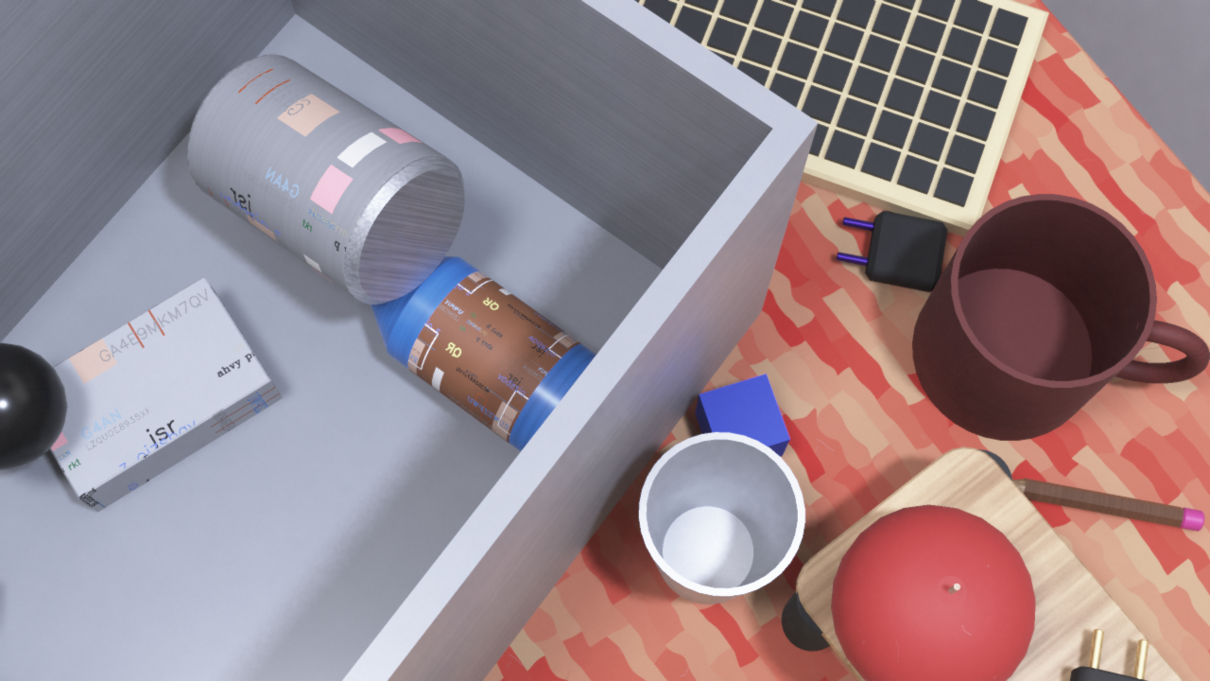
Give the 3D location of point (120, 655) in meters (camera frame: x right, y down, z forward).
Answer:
(-0.223, 0.145, 0.767)

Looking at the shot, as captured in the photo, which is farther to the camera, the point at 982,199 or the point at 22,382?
the point at 982,199

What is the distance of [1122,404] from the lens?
0.810 meters

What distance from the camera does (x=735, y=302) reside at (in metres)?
0.720

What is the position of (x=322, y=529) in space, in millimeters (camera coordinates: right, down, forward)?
(-133, 89, 786)

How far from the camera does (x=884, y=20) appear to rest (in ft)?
2.798

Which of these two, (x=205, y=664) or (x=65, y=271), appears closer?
(x=205, y=664)

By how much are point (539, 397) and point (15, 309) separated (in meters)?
0.265

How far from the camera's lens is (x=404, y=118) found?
85.0 cm

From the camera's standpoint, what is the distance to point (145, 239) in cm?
82.9

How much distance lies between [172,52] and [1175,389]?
508mm

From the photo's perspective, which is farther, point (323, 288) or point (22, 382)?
point (323, 288)

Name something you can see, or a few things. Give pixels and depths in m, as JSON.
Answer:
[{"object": "mug", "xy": [1042, 319], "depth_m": 0.818}, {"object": "can", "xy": [326, 178], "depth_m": 0.710}]

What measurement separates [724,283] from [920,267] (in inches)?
7.49

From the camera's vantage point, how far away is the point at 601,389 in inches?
22.91

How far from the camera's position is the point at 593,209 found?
81.9 cm

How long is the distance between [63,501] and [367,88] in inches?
10.01

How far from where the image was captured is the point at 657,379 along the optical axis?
0.661 m
